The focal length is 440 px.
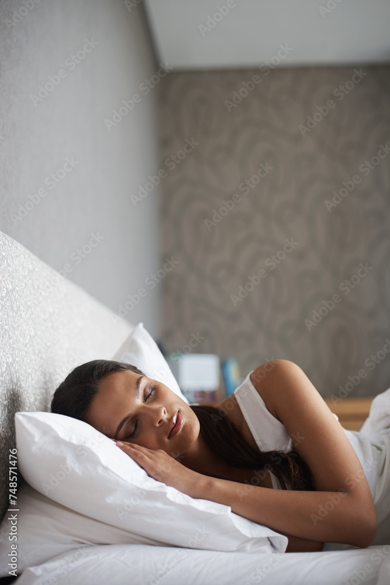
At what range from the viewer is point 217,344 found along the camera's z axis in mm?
3137

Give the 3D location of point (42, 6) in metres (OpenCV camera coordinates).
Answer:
(-0.36, -0.67, 1.04)

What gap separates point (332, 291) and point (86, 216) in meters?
2.16

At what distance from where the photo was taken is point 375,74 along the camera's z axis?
317 cm

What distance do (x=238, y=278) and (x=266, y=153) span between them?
0.92m

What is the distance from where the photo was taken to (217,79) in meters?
3.20

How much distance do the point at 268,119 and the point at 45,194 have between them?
2.50 meters

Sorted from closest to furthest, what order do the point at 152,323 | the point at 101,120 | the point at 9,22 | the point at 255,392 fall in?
the point at 9,22 < the point at 255,392 < the point at 101,120 < the point at 152,323

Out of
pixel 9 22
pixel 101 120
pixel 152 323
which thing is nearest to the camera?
pixel 9 22

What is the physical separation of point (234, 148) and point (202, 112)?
0.36m

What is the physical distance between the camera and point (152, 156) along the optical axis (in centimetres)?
287

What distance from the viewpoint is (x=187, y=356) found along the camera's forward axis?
2.94 meters

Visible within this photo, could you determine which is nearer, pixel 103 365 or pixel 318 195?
pixel 103 365

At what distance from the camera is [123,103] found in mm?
1964

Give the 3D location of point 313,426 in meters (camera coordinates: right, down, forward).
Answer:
(0.26, 0.29, 0.96)

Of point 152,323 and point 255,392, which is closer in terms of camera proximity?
point 255,392

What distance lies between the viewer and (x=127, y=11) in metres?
2.04

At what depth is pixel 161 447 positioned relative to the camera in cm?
95

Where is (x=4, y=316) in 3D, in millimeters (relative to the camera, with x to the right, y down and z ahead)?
(-354, 44, 821)

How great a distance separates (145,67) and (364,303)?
2102mm

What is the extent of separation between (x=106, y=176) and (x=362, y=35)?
2149mm

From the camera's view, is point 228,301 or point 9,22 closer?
point 9,22

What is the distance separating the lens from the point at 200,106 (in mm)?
3217
